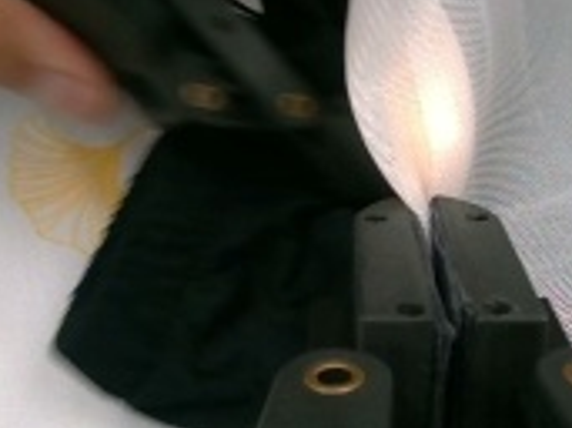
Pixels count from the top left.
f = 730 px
Q1. Point to a black cloth, then give the depth in m.
A1. (205, 292), 0.195 m

Q2. What's the camera's distance to the spot at pixel (393, 38)?
A2. roughly 0.151 m

